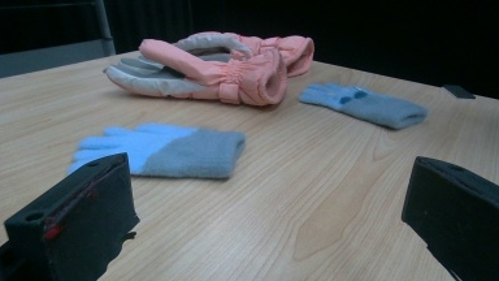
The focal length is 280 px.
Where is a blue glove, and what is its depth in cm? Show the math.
Location: (390, 112)
Endpoints: (307, 88), (422, 121)
Span in the image = √((422 − 307)² + (121 − 88)²) = 120 px
True span ≈ 13.3 cm
Distance from the camera = focal length × true span / span in the image = 280 × 13.3 / 120 = 31.0 cm
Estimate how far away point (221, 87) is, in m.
0.309
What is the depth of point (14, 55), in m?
1.296
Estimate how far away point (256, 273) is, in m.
0.146
